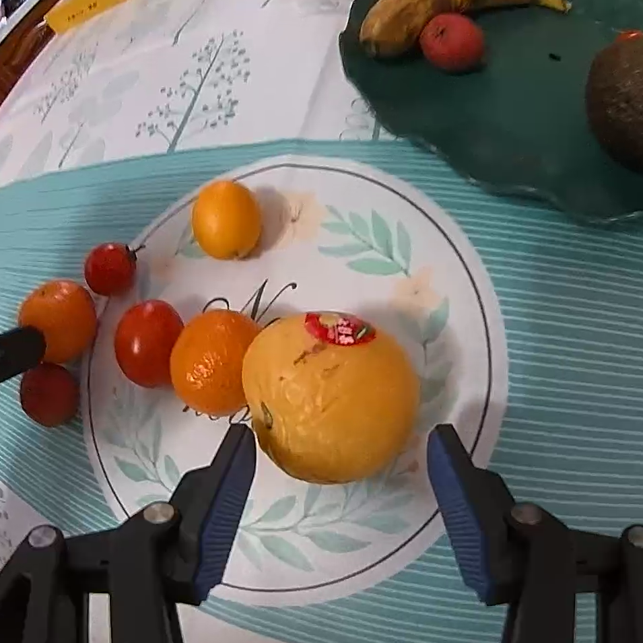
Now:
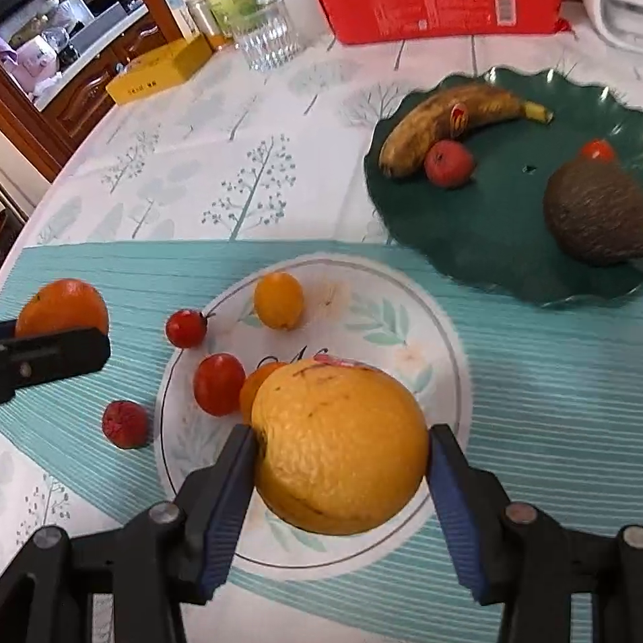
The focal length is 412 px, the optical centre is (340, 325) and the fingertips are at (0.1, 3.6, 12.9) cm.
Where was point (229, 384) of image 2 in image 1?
[162, 339]
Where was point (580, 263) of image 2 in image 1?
[634, 172]
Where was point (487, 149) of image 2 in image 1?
[495, 34]
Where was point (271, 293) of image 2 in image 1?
[217, 214]
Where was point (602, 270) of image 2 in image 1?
out of view
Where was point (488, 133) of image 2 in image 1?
[494, 17]
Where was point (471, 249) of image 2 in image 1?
[492, 145]
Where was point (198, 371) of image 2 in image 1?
[122, 324]
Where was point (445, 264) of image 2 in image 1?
[461, 159]
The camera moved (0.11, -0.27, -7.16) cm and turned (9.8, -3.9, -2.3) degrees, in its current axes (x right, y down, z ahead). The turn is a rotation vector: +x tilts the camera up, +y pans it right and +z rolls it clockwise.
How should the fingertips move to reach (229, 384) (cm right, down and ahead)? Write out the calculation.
Same point in image 1: (162, 339)
Lens distortion: too large to triangulate
Depth ≈ 23.0 cm
Right of the camera ≈ -6.4 cm
Down from the camera ≈ 3.4 cm
From the fingertips = (right, down, depth) - fingertips = (-6.4, 3.4, 23.0) - (0.1, 3.6, 12.9) = (-6.5, -0.2, 10.1) cm
Would closing now pinch that exact spot? no
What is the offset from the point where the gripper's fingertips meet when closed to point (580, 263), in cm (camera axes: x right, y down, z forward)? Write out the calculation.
Same point in image 1: (634, 172)
Lens distortion: too large to triangulate
Depth ≈ 21.2 cm
Right of the camera ≈ 14.1 cm
Down from the camera ≈ -3.7 cm
From the fingertips = (right, down, depth) - fingertips = (14.1, -3.7, 21.2) - (0.1, 3.6, 12.9) = (14.0, -7.3, 8.3) cm
Would closing now pinch that exact spot? no
